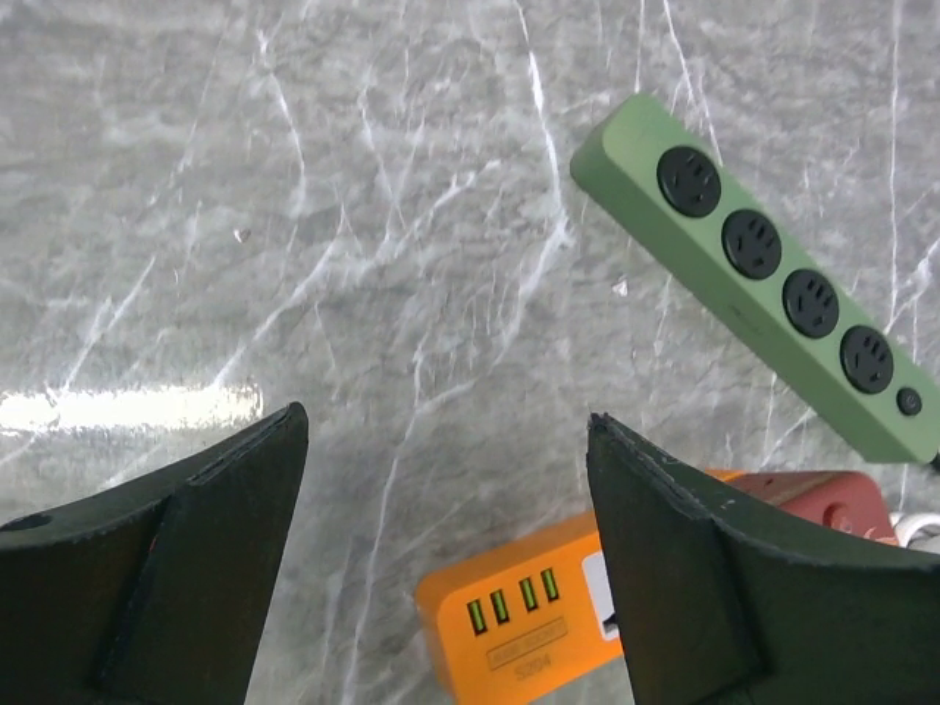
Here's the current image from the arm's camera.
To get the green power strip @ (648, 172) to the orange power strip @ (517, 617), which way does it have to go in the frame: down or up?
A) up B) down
B

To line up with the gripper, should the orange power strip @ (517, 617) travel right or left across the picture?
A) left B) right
A

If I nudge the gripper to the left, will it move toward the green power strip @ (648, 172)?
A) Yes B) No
B

